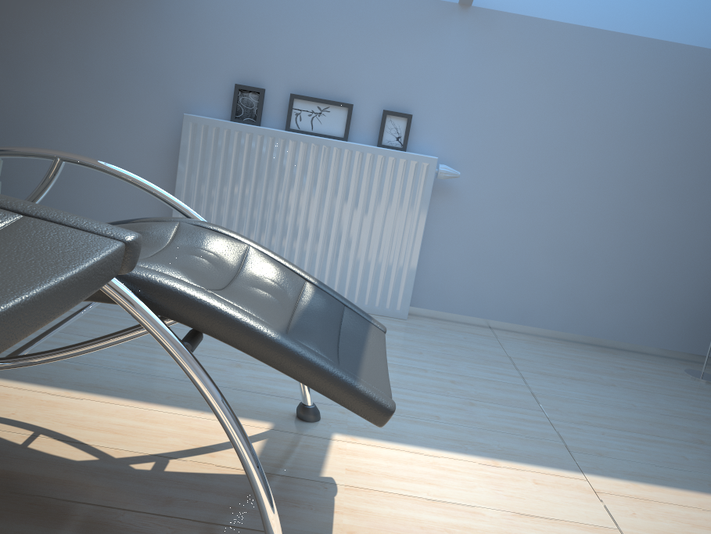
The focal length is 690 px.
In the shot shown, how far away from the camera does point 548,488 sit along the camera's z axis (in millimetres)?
1910

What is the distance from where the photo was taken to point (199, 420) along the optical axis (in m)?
1.96

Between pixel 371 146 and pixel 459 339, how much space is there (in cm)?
99

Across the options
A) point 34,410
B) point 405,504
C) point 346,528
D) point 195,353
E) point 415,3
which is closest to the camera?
point 346,528

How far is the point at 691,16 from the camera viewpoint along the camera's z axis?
3315 millimetres

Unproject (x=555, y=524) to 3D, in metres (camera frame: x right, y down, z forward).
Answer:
(0.50, 0.64, 1.72)

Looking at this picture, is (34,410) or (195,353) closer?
(34,410)

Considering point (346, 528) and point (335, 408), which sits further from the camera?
point (335, 408)

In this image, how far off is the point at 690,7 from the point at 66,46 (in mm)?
2969

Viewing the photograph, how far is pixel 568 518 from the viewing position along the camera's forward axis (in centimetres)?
176

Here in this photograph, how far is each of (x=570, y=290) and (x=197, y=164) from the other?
1.94m

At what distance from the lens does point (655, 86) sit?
330 centimetres

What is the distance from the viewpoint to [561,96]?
10.9 feet

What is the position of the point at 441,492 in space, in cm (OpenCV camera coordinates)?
(22, 58, 179)

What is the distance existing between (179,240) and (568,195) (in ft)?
7.36

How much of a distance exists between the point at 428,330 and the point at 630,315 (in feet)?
3.53

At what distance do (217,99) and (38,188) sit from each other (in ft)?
4.94

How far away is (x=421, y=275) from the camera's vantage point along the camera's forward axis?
349 cm

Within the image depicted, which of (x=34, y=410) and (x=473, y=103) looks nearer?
(x=34, y=410)

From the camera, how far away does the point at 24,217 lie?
0.87 m

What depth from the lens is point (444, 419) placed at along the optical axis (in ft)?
7.43

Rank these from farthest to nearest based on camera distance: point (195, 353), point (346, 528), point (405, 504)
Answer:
point (195, 353) → point (405, 504) → point (346, 528)

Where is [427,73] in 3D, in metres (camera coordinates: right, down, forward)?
(0.34, -0.91, 3.30)
